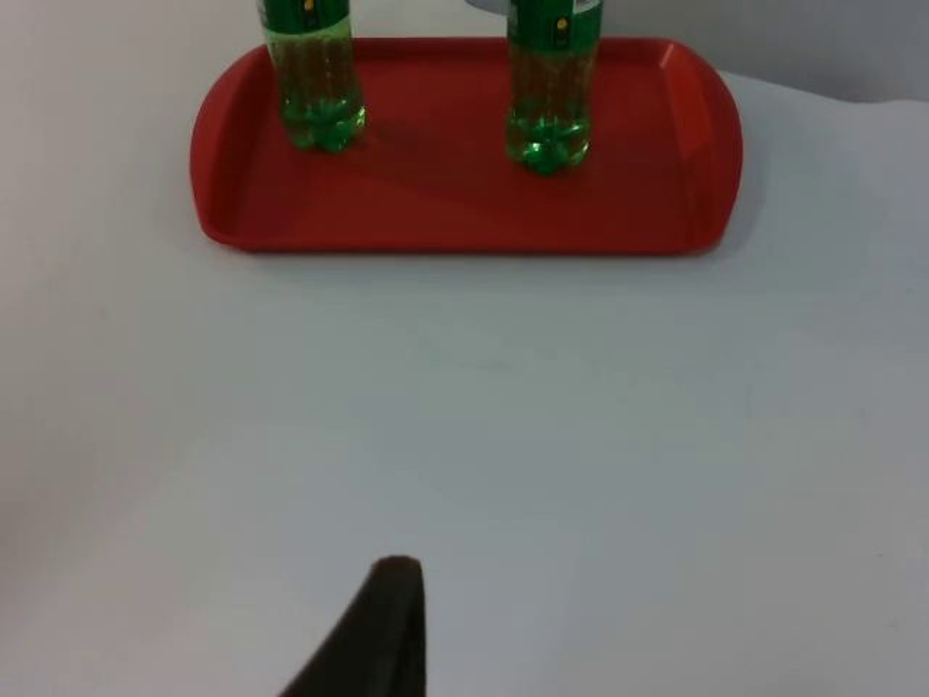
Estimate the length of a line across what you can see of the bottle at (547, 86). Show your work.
True span ≈ 5.2 cm
Opposite edges: (513, 86), (590, 87)
Span in the image = √((590 − 513)² + (87 − 86)²) = 77 px
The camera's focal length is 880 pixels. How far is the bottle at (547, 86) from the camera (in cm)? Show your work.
Depth = focal length × true span ÷ span in the image = 880 × 5.2 ÷ 77 = 59.4 cm
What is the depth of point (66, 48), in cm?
77.4
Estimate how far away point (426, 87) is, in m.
0.717
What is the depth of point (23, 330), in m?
0.552
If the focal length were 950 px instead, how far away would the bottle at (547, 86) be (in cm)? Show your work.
Depth = focal length × true span ÷ span in the image = 950 × 5.2 ÷ 77 = 64.2 cm
